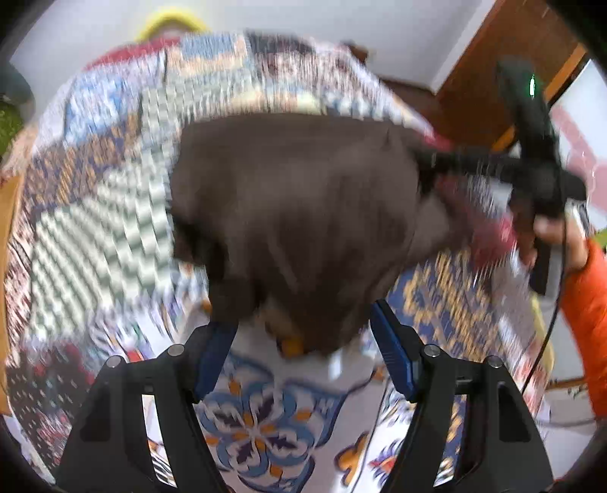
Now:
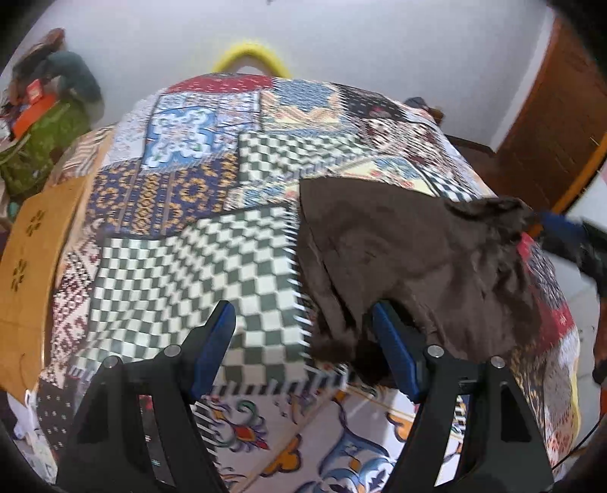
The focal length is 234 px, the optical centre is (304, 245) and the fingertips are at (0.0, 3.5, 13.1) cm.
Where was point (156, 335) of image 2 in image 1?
[80, 295]
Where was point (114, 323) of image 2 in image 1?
[49, 292]
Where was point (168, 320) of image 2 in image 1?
[90, 279]
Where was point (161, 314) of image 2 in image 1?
[81, 271]
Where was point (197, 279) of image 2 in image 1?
[109, 231]
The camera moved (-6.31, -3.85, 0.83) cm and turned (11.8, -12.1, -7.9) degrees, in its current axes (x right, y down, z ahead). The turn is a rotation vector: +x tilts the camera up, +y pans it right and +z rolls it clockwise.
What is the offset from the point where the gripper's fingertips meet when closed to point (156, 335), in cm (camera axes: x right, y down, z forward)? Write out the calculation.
Match in image 1: (80, 295)
Lens distortion: too large to triangulate
Estimated depth ≈ 18.8 cm
Right of the camera ≈ -15.0 cm
Down from the camera ≈ 9.1 cm
Offset = (right, down, depth) − fingertips = (-15.0, 9.1, 18.8) − (0.0, 3.5, 13.1) = (-15.0, 5.6, 5.7) cm
Between the fingers? no
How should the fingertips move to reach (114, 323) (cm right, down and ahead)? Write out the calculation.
Match in image 1: (49, 292)
Lens distortion: too large to triangulate
Estimated depth ≈ 18.6 cm
Right of the camera ≈ -21.3 cm
Down from the camera ≈ 8.8 cm
Offset = (right, down, depth) − fingertips = (-21.3, 8.8, 18.6) − (0.0, 3.5, 13.1) = (-21.3, 5.3, 5.5) cm
Between the fingers? no
